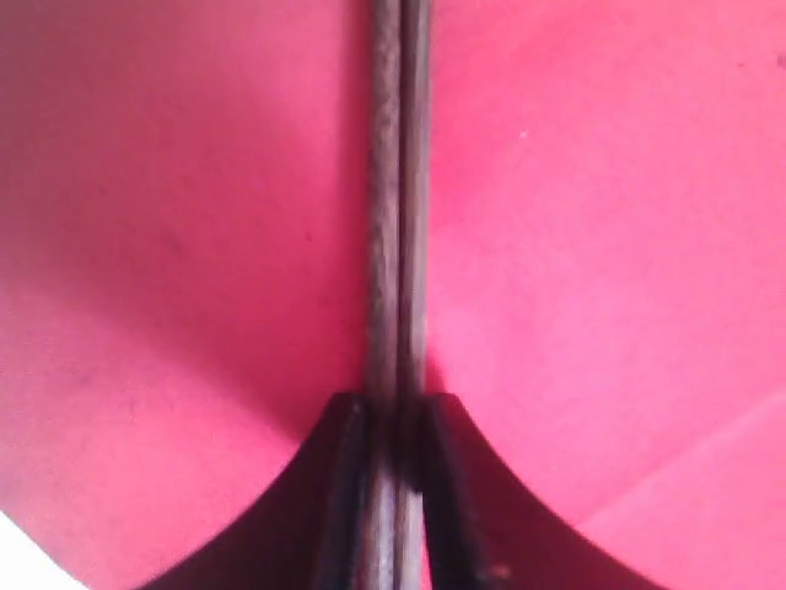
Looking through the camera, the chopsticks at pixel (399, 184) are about 0.114 m away.
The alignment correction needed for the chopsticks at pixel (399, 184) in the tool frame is 0.002 m right and 0.047 m up.
